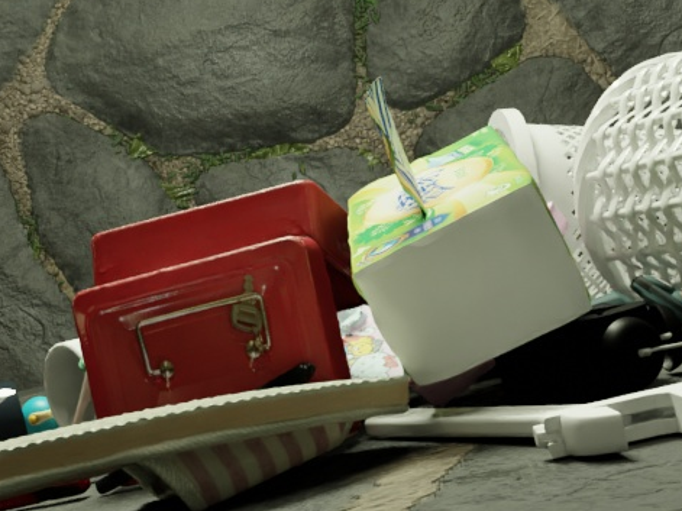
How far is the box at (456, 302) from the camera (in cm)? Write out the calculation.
Opposite edges: (383, 336), (564, 240)
True span ≈ 13.7 cm
Span in the image = √((564 − 383)² + (336 − 240)²) = 205 px
Focal length ≈ 1330 px
Distance from the camera = focal length × true span ÷ span in the image = 1330 × 13.7 ÷ 205 = 88.9 cm
